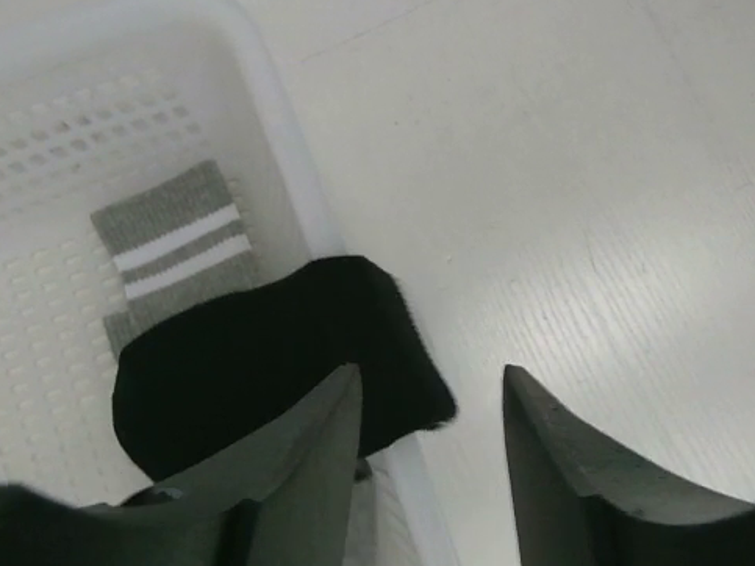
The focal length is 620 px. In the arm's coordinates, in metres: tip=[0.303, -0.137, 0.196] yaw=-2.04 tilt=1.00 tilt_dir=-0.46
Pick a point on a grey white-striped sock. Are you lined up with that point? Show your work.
Grey white-striped sock: at (175, 236)
Going straight down, the gripper lands at: (437, 379)
Error right in the picture ≈ -0.146 m
Error up in the picture ≈ 0.077 m
Picture right, in the arm's axes = (cos(yaw), sin(yaw)) = (cos(-2.04), sin(-2.04)) = (-0.452, -0.892)
Picture up, in the arm's axes = (-sin(yaw), cos(yaw)) = (0.892, -0.452)
Move = error right · picture right + error up · picture up = -0.146 · (-0.452, -0.892) + 0.077 · (0.892, -0.452) = (0.135, 0.095) m
New position = tip + move = (0.303, -0.137) + (0.135, 0.095) = (0.438, -0.042) m
Length of the move = √(0.135² + 0.095²) = 0.165 m
Lined up (within 0.02 m)? 0.165 ≥ 0.02, so no
